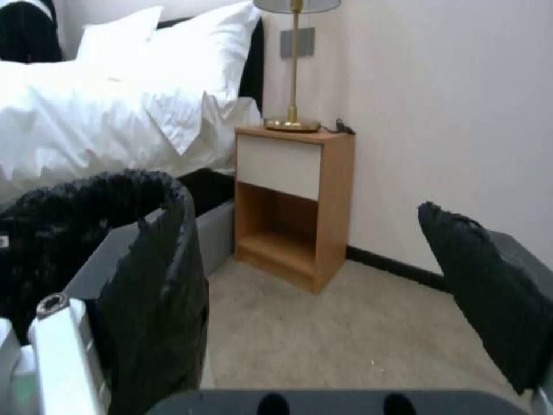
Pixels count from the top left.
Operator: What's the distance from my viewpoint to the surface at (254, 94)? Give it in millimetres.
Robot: The camera is 1410 mm from the surface at (254, 94).
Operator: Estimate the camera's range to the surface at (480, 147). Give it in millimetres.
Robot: 979 mm.
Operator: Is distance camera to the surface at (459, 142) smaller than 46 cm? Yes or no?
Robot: no
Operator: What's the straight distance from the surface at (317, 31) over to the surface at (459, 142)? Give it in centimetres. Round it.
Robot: Roughly 68 cm in a straight line.
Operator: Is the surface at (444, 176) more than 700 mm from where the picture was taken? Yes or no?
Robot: yes
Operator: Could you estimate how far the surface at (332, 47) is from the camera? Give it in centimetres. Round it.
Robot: The surface at (332, 47) sits about 122 cm away.
